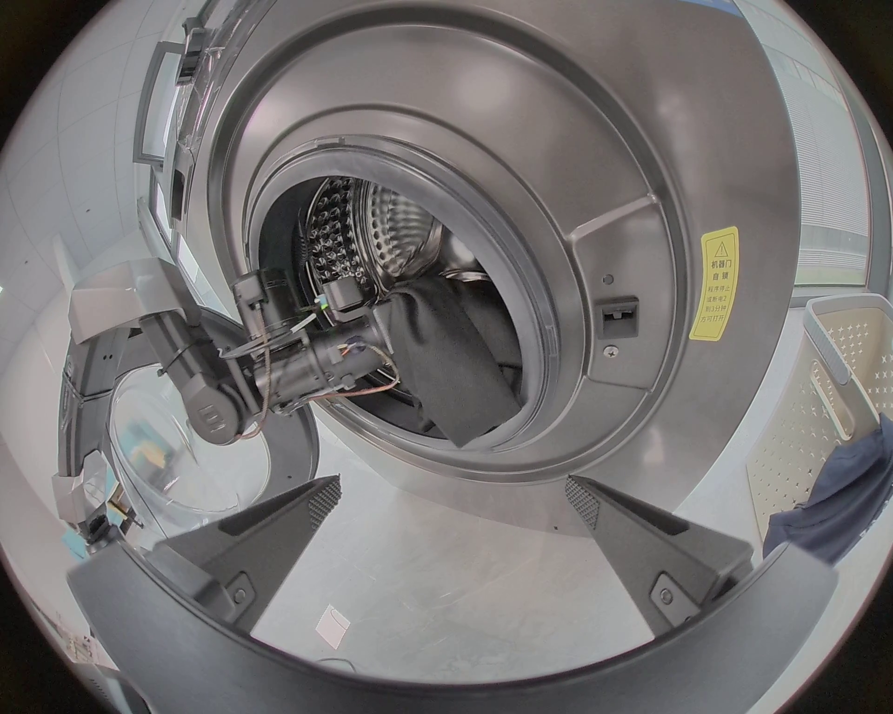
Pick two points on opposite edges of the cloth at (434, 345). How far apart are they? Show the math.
True span ≈ 12.6 cm
Edge pixels: (400, 285), (485, 432)
Span in the image = √((485 - 400)² + (432 - 285)²) = 170 px
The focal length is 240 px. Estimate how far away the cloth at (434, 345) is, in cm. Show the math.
Distance from the camera = focal length · true span / span in the image = 240 · 12.6 / 170 = 17.8 cm
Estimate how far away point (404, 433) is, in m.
0.31
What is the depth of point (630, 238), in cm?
8.0
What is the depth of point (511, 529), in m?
0.39
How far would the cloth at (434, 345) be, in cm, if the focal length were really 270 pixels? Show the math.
Distance from the camera = focal length · true span / span in the image = 270 · 12.6 / 170 = 20.0 cm
